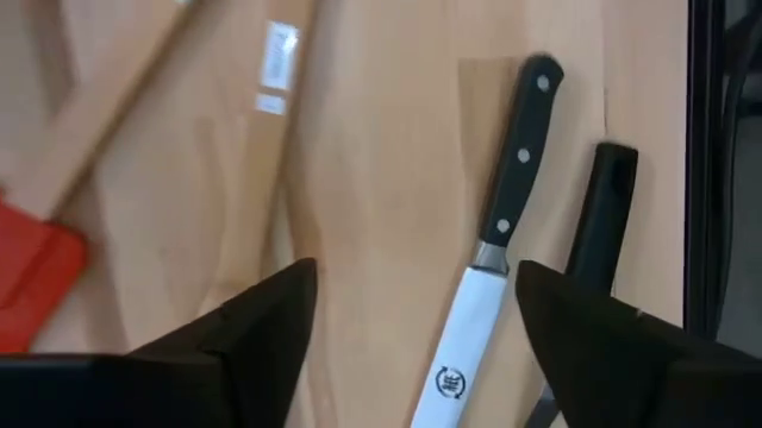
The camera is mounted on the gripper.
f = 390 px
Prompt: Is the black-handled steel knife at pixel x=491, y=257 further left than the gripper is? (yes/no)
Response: No

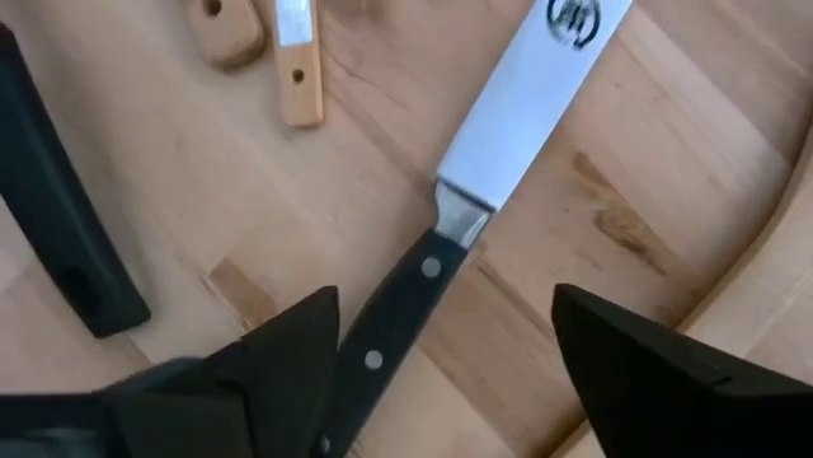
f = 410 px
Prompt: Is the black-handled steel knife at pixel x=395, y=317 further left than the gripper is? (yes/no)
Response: Yes

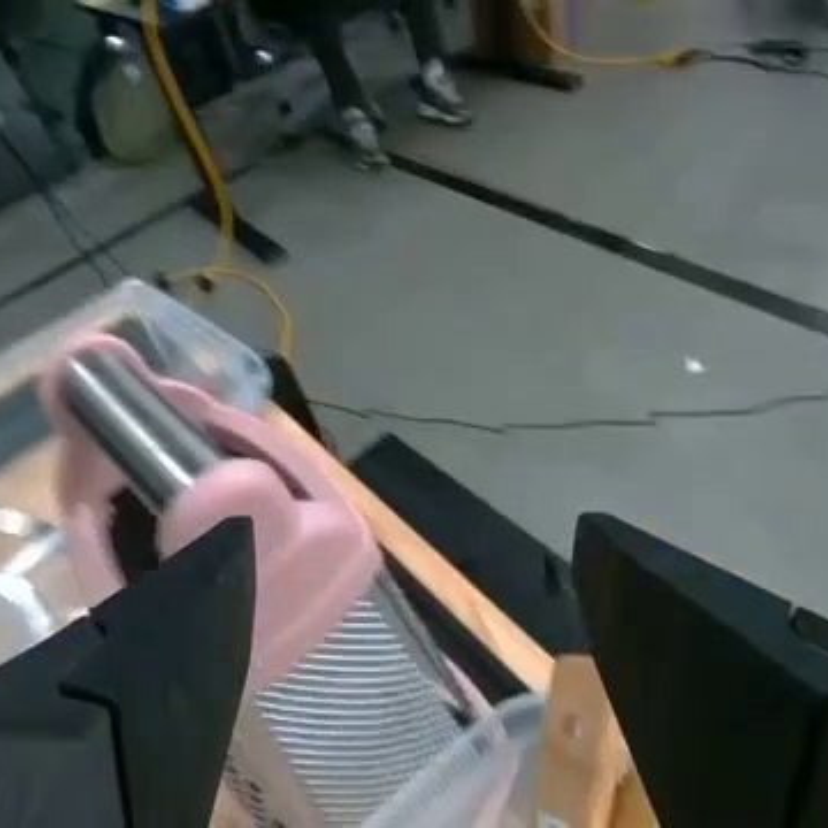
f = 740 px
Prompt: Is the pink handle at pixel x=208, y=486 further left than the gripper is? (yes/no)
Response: Yes

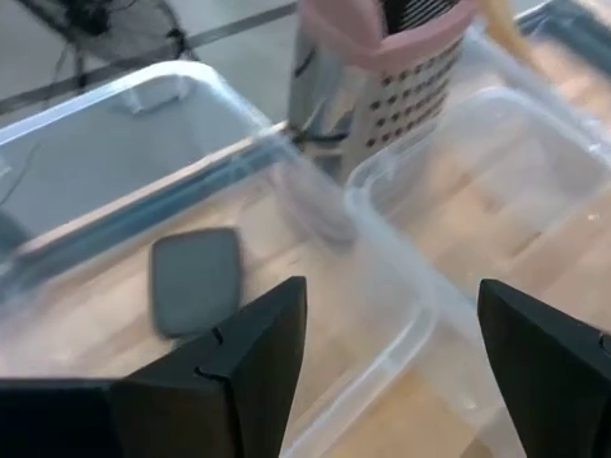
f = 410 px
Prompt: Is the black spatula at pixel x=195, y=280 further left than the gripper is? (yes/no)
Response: Yes

